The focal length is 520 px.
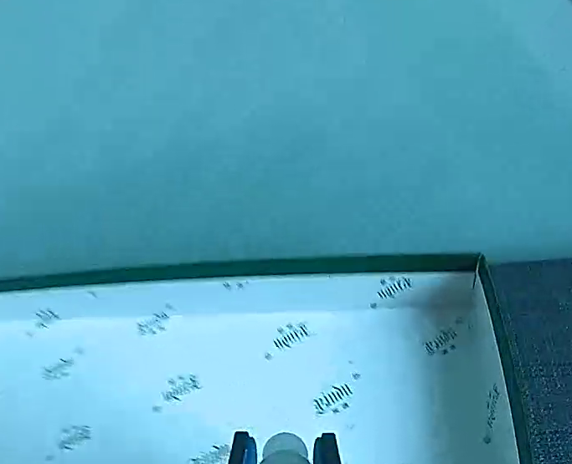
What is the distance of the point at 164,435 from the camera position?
21.4cm

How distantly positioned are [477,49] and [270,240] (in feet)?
0.53

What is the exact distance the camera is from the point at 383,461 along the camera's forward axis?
7.52 inches

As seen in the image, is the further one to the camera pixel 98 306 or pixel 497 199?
pixel 497 199

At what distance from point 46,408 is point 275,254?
0.16 m

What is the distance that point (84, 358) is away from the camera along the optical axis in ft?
0.84

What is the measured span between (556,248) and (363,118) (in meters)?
0.17

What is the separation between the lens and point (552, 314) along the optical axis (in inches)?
9.43

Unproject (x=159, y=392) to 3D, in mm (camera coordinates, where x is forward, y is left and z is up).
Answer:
(233, 61, -75)

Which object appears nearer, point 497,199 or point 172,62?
point 172,62

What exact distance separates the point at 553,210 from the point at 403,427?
0.18 m

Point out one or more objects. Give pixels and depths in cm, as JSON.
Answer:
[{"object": "box", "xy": [120, 369], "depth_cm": 24.6}]

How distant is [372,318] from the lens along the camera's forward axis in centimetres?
24.9

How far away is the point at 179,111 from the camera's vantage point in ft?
0.84

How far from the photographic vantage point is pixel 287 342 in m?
0.24

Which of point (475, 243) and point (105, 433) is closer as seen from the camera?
point (105, 433)

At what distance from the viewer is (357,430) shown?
20.4 centimetres

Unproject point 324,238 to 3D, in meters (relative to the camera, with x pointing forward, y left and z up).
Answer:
(0.309, -0.023, -0.004)
